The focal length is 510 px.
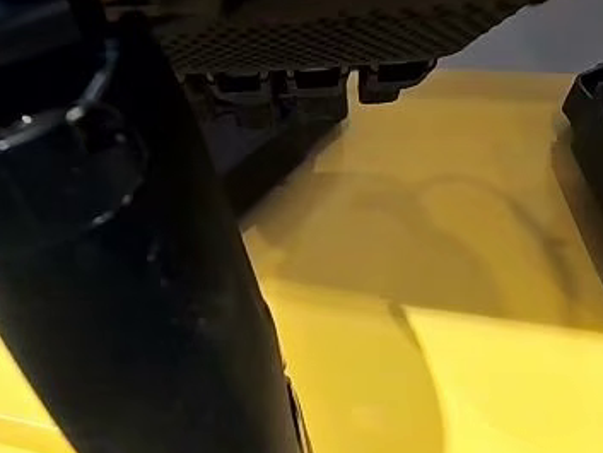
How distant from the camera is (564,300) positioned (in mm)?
234

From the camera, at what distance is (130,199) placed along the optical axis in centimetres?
5.9

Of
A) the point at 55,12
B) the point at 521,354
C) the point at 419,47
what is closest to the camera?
the point at 55,12

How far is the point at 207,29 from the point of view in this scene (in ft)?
0.221

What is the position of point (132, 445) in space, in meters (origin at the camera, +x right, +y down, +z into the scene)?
(-0.024, 0.031, 0.071)

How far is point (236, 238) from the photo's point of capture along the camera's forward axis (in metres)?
0.075

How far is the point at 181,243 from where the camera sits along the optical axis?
0.064m

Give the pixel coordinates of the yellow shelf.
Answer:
(475,392)

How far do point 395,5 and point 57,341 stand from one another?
0.059 metres

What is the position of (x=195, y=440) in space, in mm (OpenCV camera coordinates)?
(-16, 31, 73)

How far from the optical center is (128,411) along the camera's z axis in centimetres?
6.9

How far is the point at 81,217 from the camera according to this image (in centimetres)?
5.8

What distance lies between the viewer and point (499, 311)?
0.744ft

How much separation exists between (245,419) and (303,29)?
0.057 meters

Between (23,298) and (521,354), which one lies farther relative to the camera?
(521,354)

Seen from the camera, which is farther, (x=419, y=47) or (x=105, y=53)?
(x=419, y=47)
